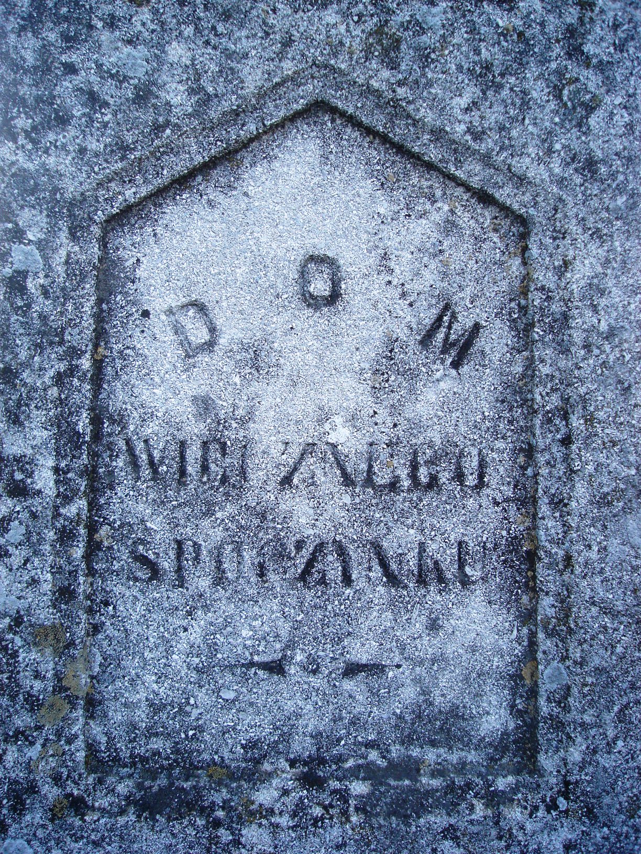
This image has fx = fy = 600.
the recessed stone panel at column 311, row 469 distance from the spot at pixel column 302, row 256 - 6.5 inches
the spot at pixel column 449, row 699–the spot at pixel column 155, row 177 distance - 18.2 inches
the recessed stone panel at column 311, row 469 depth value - 18.5 inches
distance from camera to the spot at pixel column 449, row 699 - 18.5 inches
